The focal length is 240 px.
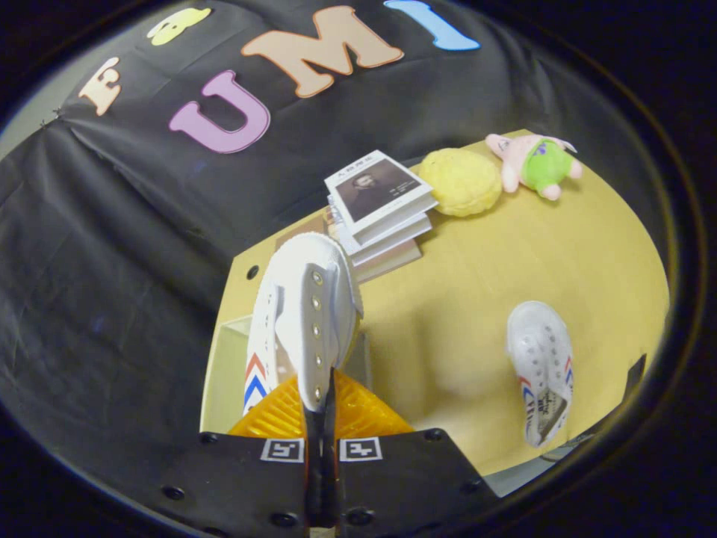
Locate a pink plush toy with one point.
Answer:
(536, 164)

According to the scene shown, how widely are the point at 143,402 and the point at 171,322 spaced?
391mm

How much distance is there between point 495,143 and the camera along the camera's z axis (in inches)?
18.37

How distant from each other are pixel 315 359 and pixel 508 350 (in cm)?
31.2

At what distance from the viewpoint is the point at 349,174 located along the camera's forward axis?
0.548 meters

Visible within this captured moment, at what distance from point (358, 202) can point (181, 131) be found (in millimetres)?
702

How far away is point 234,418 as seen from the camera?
10.87 inches

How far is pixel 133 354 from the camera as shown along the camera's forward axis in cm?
52.3

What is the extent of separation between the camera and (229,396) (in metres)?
0.292

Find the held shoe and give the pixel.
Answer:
[307, 314]

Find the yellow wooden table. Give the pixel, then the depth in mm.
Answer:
(473, 269), 393 mm

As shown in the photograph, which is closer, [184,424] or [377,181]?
[377,181]

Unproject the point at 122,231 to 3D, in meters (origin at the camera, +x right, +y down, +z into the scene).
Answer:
(-0.894, -0.187, 0.601)

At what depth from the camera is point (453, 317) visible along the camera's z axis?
36.5cm

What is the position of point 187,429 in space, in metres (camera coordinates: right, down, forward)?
(-0.612, 0.695, 0.547)

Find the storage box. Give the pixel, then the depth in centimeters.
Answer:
[225, 374], 30.7 centimeters

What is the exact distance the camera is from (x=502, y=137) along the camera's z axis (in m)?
0.464

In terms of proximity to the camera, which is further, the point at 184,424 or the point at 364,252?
the point at 184,424

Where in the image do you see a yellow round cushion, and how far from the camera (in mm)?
(461, 182), 397 mm

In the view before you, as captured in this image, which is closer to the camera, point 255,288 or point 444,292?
point 444,292

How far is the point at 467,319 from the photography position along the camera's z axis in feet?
1.154

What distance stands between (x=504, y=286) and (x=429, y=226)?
0.182m
